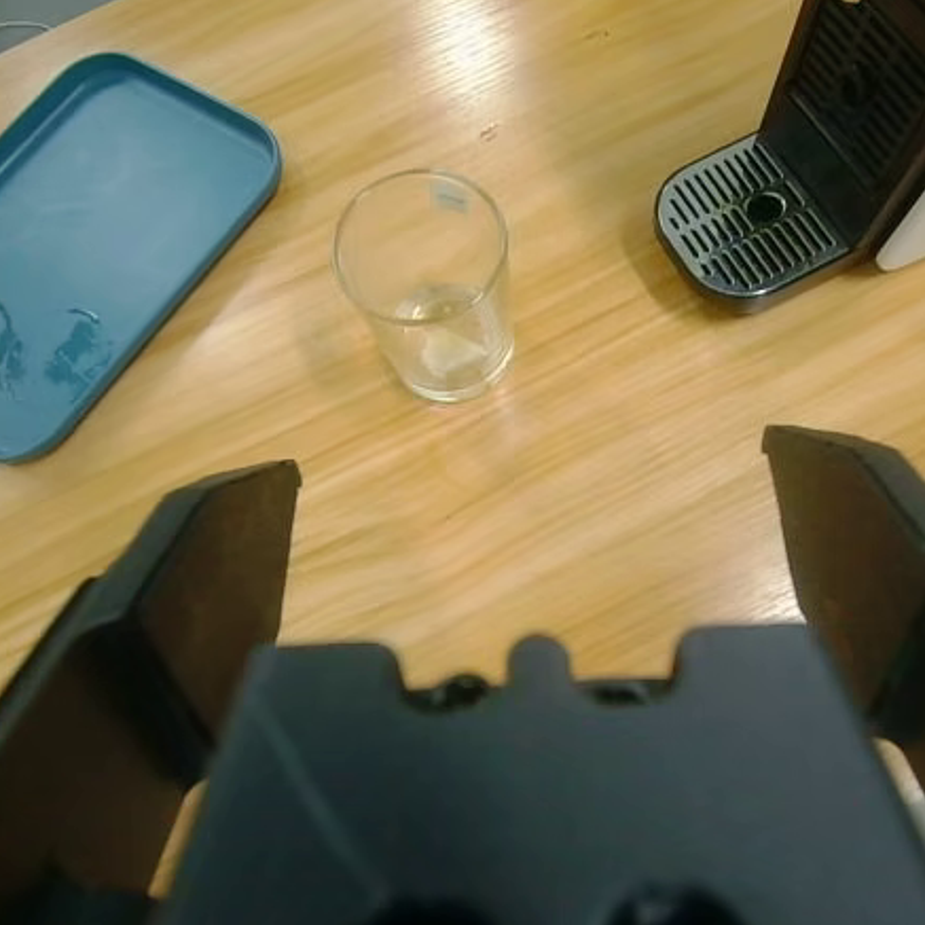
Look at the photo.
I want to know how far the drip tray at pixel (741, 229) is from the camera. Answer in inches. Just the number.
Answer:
12.4
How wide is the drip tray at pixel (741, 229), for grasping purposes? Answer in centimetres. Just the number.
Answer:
7.4
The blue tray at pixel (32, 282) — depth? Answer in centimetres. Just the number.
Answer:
35.5
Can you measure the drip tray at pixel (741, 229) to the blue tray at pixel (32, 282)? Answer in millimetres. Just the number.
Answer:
392
